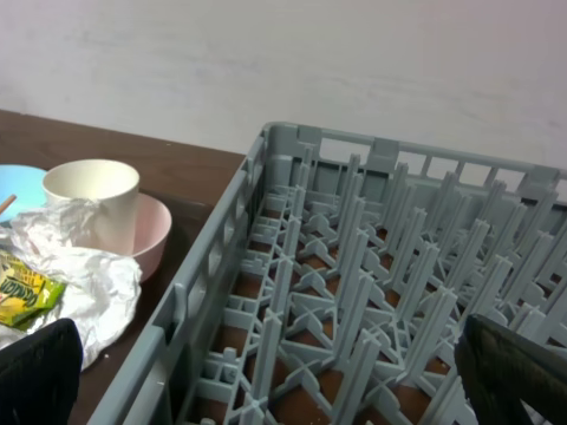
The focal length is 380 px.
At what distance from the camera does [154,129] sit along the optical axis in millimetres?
632

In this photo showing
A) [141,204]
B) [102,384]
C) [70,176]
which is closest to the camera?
[102,384]

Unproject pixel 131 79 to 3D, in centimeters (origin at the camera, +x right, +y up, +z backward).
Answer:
(-24.3, 21.3, -59.7)

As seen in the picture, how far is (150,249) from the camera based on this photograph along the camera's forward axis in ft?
1.02

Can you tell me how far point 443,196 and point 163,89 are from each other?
1.438 feet

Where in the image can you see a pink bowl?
[154,230]

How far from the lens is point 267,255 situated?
0.39m

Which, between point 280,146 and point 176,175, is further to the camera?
point 176,175

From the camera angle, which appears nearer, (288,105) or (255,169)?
(255,169)

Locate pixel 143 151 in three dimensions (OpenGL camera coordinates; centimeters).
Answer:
(-21.8, 9.5, -58.5)

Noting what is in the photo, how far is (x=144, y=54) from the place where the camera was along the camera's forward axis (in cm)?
57.6

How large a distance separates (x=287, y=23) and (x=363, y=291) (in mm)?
411

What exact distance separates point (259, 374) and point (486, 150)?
474 millimetres

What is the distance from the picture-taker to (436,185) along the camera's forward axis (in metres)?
0.48

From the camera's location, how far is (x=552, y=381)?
0.07 meters

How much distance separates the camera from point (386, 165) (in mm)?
476

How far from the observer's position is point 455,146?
0.56 m

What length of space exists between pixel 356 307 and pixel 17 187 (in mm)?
374
